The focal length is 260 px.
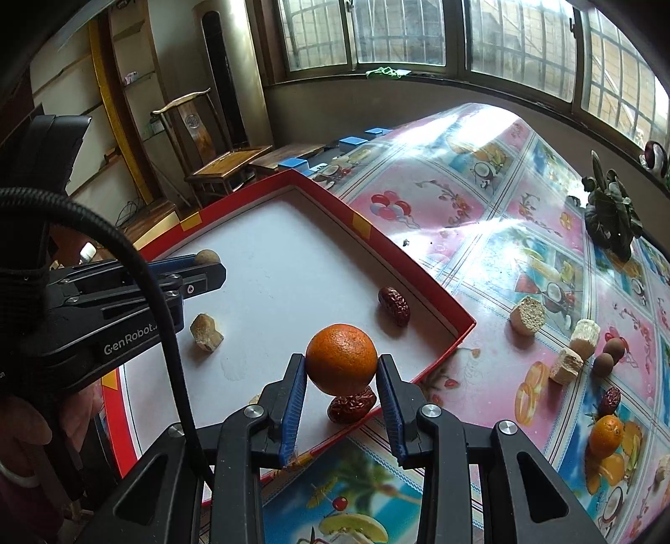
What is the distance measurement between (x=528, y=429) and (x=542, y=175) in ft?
1.29

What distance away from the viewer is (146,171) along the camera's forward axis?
1280 millimetres

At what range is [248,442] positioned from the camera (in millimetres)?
64

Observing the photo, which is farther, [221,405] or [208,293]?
[208,293]

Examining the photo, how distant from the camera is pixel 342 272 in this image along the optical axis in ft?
0.70

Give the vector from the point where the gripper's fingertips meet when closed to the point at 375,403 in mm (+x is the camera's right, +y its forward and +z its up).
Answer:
(22, 20, -29)

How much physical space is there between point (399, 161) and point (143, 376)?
365 mm

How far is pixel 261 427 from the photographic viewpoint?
0.07 metres

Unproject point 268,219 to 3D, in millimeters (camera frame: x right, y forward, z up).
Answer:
(-74, 264, 84)

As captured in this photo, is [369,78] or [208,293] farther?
[369,78]

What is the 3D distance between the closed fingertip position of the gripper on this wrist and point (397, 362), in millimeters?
53

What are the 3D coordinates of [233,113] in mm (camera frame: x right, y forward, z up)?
(-690, 1292, 1228)

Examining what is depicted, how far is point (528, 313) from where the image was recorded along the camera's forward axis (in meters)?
0.16

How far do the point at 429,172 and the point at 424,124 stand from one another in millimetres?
137

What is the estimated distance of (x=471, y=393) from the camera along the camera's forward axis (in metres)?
0.15

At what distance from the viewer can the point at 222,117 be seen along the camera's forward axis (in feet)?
4.15

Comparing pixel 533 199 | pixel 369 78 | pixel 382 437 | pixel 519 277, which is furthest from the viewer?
pixel 369 78

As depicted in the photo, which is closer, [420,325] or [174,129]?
[420,325]

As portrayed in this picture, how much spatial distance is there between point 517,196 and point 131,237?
1844 millimetres

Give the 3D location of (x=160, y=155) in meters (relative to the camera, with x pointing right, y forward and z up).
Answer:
(-1.212, 1.265, 0.975)

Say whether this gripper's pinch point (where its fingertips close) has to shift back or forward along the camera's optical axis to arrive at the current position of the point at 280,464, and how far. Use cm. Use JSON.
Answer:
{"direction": "back", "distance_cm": 6.5}

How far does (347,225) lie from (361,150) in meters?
0.16

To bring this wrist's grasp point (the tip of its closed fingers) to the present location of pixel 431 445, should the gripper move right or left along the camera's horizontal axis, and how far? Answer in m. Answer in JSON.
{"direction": "right", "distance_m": 0.027}

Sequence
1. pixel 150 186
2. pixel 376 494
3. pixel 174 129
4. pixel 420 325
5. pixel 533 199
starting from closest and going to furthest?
pixel 376 494 < pixel 420 325 < pixel 533 199 < pixel 174 129 < pixel 150 186

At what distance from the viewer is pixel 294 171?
0.27 meters

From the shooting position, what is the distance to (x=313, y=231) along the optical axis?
24.7 centimetres

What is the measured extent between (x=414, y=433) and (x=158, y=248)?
0.985ft
